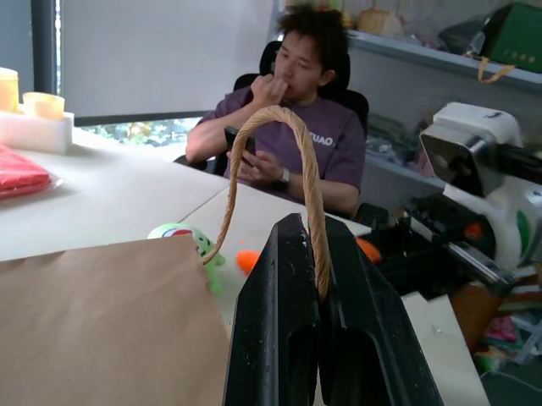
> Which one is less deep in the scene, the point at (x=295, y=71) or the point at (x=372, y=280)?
The point at (x=372, y=280)
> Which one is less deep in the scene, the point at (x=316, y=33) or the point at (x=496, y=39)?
The point at (x=316, y=33)
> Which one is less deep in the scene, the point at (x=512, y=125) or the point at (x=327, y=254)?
The point at (x=327, y=254)
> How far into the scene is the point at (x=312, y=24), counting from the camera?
Around 35.4 in
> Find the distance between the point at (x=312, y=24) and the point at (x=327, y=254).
Around 38.4 in
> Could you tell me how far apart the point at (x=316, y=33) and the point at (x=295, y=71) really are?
Around 4.4 in
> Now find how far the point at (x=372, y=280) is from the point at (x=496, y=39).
Around 55.3 in
